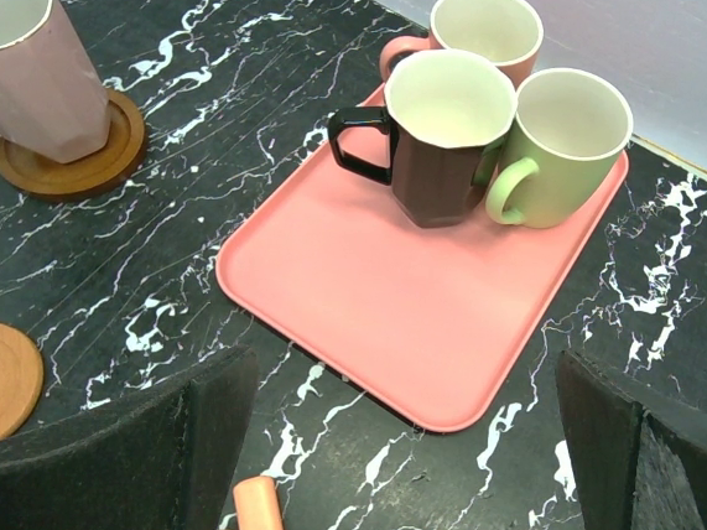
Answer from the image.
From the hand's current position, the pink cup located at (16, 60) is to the left.
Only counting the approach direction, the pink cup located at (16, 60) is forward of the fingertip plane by 23.0 cm.
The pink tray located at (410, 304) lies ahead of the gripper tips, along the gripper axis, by 16.6 cm.
